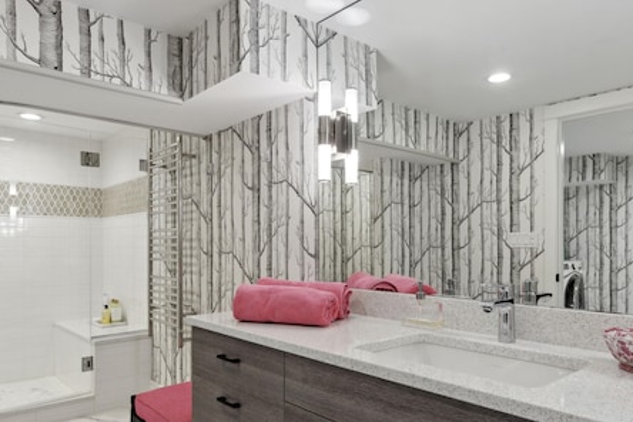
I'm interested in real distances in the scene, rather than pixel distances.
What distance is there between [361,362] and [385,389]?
0.09m

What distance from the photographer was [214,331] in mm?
1671

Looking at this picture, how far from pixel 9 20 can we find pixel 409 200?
5.78 ft

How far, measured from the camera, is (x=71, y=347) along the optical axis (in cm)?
350

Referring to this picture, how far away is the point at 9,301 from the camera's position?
355 cm

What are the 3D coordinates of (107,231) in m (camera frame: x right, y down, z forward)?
(-1.88, 0.19, 4.04)

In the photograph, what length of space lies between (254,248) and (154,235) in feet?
4.75

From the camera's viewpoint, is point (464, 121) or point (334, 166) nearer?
point (464, 121)

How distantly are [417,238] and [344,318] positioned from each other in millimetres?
441

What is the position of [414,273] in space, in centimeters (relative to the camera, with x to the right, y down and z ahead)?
(39, 25, 176)

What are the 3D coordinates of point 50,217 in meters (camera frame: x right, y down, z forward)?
(-2.23, 0.06, 3.79)

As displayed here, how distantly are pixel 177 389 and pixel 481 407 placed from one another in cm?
186

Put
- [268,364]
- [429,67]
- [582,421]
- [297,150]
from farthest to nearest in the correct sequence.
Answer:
[297,150], [429,67], [268,364], [582,421]

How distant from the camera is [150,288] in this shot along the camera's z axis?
3.58m

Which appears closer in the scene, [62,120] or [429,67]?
[429,67]

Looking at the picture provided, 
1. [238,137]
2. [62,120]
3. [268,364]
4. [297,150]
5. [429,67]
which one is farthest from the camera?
[62,120]

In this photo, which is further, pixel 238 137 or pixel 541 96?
pixel 238 137

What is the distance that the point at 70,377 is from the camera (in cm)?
342

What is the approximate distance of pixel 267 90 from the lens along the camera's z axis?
2.13 m

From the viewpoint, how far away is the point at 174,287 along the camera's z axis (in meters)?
3.27

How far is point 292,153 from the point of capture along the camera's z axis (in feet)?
7.46

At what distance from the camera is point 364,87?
204 centimetres

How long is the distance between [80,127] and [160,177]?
0.90m
